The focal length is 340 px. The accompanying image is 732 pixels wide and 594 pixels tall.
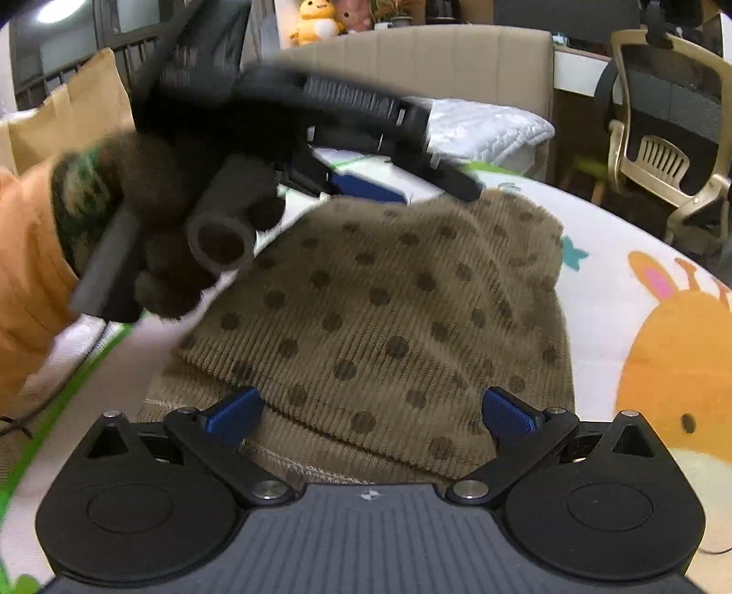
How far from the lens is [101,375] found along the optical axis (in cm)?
18.3

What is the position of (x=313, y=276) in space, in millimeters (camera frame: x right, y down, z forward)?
(-26, -16, 150)

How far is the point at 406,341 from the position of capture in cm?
13.1

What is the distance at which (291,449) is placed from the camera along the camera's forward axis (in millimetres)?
119

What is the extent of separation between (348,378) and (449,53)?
1369 mm

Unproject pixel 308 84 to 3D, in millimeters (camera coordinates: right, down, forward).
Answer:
(-22, -80, 100)

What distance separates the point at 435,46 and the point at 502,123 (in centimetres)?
63.3

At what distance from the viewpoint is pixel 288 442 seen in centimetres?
12.0

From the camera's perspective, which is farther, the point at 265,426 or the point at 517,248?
the point at 517,248

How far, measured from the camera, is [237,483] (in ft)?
0.187

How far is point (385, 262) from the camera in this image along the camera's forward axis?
14.9 centimetres

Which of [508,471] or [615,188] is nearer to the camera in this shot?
[508,471]

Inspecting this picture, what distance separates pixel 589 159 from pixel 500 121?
67.9cm

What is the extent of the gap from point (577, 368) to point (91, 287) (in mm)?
257

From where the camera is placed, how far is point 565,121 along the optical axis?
41.60 inches

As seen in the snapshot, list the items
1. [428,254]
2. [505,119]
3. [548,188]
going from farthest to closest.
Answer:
[505,119] > [548,188] > [428,254]

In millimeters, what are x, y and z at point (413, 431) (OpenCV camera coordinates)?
(15, 42, 115)

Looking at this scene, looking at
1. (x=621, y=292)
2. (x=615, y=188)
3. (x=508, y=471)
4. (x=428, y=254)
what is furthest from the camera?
(x=615, y=188)

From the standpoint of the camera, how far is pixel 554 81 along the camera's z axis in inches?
35.24

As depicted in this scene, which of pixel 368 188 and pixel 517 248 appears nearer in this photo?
pixel 517 248

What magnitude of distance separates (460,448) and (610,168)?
116.0 centimetres

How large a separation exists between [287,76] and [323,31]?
2.009m

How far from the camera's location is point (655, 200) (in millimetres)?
721
